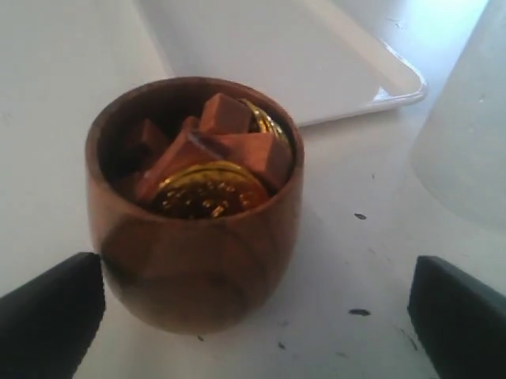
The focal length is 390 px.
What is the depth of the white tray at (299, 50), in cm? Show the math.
True size ~ 19.0 cm
Edges: (164, 62), (407, 62)
Apparent size = 407 - 164 = 243 px
Distance from the camera = focal length * true size / apparent size = 390 * 19.0 / 243 = 30.5 cm
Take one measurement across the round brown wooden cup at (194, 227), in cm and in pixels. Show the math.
True size ~ 8.8 cm
Edges: (194, 77), (194, 332)
Apparent size = 332 - 77 = 255 px
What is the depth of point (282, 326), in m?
0.159
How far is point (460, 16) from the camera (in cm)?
42.5
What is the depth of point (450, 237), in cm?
20.3
